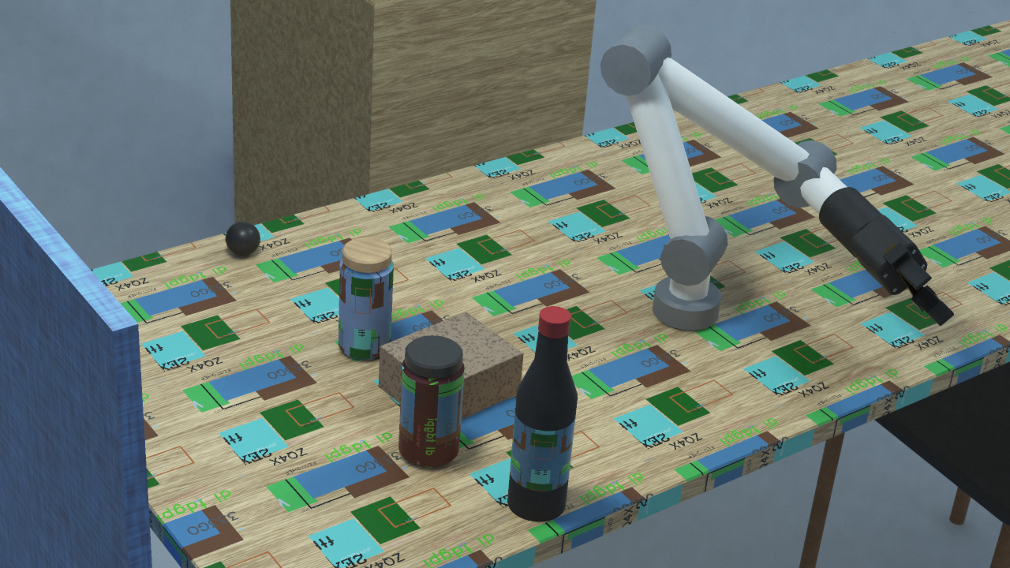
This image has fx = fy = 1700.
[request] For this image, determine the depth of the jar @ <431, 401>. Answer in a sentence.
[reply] It's 1.72 m away.
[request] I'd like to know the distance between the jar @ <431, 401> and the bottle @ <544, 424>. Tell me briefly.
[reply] Close to 0.14 m.
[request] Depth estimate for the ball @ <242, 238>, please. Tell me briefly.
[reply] Around 2.08 m.
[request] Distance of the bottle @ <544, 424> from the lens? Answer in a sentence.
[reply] The camera is 1.65 m from the bottle @ <544, 424>.
